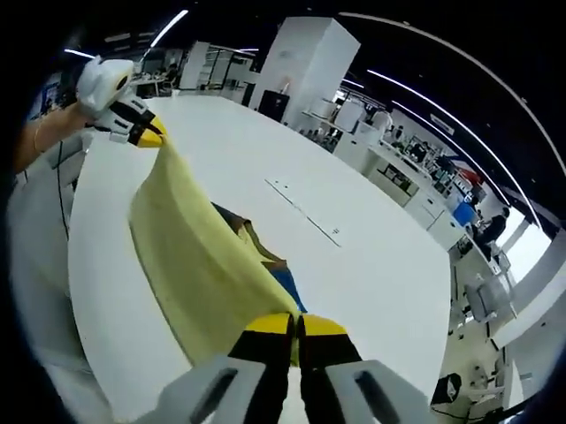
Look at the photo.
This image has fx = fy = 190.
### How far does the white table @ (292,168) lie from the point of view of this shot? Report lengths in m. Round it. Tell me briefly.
0.7 m, roughly.

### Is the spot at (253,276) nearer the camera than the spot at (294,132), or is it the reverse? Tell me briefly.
The spot at (253,276), I think.

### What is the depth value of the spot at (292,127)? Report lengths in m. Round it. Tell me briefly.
About 2.6 m from the camera.

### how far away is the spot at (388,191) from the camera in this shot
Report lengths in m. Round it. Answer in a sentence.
The camera is 3.6 m from the spot at (388,191).

